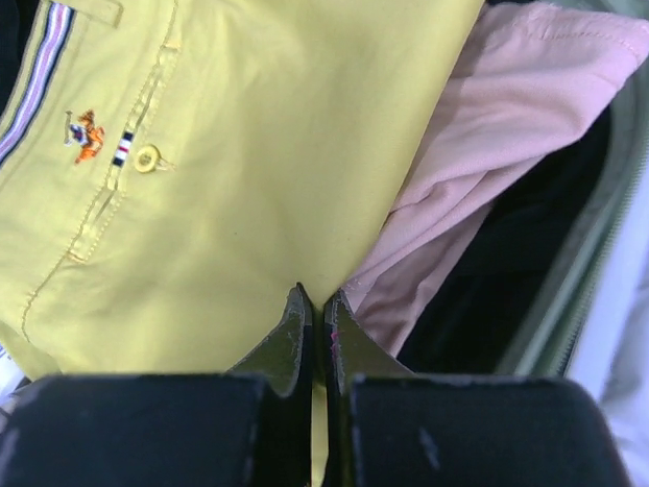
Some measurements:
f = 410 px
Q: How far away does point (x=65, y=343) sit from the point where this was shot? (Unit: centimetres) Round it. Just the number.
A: 21
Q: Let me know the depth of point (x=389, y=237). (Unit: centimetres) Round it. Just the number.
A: 15
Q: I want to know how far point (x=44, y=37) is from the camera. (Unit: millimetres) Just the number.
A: 249
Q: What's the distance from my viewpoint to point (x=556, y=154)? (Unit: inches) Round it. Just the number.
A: 8
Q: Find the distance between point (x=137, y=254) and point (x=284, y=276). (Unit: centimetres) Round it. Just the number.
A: 9
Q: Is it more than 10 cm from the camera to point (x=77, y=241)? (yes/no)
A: yes
